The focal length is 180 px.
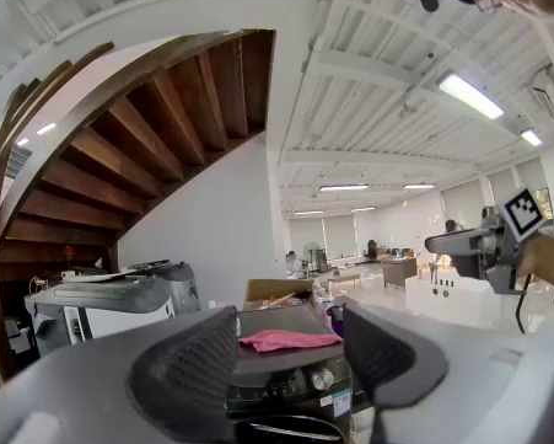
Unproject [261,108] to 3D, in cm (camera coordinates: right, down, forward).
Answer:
(-16.6, -112.8, 167.1)

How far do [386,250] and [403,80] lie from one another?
5979 mm

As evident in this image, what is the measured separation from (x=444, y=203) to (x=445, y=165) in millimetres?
1927

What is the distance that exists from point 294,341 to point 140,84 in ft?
4.338

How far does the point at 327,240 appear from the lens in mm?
5777

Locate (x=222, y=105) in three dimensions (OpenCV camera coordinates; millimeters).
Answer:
(-459, -974, 1366)

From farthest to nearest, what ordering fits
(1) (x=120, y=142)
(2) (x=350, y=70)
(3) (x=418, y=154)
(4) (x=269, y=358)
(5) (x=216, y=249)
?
(3) (x=418, y=154), (5) (x=216, y=249), (2) (x=350, y=70), (1) (x=120, y=142), (4) (x=269, y=358)

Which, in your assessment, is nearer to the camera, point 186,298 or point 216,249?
point 186,298

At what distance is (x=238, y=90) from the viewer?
4.019ft

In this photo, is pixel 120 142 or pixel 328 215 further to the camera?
pixel 328 215

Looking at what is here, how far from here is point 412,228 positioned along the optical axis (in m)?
5.098

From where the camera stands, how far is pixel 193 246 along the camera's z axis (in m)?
1.760

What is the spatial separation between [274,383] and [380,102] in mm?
2415

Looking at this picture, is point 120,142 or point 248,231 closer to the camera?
point 120,142

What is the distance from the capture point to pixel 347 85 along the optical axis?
1.444 metres

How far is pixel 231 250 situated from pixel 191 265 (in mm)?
434

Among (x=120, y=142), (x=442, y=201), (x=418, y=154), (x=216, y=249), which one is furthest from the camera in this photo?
(x=442, y=201)

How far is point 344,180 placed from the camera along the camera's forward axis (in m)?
3.972

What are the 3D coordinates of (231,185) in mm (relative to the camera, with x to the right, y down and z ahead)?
(-476, -385, 1888)

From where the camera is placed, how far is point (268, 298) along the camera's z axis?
1.448m

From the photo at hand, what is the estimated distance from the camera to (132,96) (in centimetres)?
77.7

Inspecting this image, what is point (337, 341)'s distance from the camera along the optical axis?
1.786 ft

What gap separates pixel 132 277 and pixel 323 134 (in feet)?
8.179
